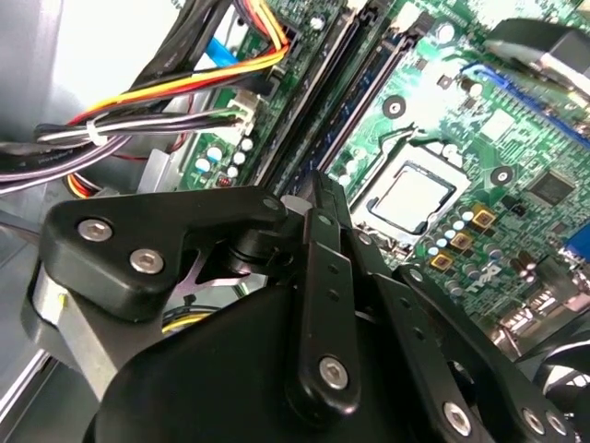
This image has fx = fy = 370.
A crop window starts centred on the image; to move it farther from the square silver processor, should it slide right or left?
left
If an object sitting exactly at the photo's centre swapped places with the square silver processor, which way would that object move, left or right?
right
